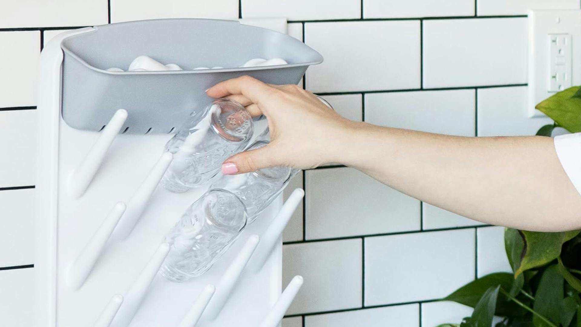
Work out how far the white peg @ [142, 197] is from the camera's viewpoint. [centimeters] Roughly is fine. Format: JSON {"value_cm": 102}
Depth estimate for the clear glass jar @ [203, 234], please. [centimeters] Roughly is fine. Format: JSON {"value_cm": 104}
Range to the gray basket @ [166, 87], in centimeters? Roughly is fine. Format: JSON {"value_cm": 99}
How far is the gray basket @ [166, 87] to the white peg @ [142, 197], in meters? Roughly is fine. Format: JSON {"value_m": 0.12}
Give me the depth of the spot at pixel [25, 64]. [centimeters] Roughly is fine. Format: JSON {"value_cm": 113}
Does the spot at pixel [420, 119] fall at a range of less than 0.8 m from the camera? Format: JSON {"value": false}
